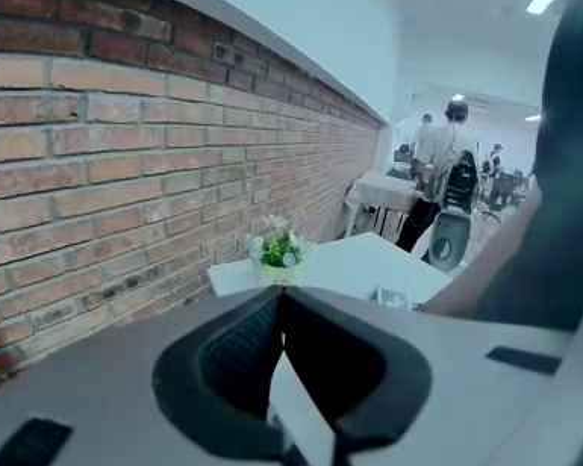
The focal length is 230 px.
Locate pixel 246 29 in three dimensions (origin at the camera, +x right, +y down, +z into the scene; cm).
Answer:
(-10.5, -48.7, 40.5)

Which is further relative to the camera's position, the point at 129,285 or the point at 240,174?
the point at 240,174

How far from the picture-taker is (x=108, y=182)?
1.219 ft

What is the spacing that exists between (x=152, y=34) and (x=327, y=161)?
49.91 inches

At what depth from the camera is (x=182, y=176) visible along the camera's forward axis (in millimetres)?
532

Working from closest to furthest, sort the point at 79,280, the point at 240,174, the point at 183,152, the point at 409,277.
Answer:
the point at 79,280 < the point at 183,152 < the point at 240,174 < the point at 409,277

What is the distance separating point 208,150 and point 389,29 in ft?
7.27

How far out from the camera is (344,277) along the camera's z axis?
0.80m

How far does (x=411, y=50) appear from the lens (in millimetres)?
2404

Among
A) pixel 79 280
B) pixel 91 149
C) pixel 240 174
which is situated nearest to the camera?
pixel 91 149

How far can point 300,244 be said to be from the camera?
64.3 cm

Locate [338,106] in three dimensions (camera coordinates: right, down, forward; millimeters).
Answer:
(317, -799, 1307)

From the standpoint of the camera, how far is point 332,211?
195.2 cm

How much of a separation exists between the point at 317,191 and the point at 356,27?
0.98 meters

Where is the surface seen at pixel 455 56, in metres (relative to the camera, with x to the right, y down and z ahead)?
(2.362, -2.274, 2.201)

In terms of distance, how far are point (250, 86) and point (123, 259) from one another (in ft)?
1.99

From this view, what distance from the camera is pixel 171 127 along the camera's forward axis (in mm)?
445

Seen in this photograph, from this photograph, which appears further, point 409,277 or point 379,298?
point 409,277

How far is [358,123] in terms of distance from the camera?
1835 millimetres

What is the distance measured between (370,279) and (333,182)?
1051mm

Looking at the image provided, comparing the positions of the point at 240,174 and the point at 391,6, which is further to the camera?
the point at 391,6

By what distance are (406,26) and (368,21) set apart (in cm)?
243.3

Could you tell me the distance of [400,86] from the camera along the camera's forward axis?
8.846ft
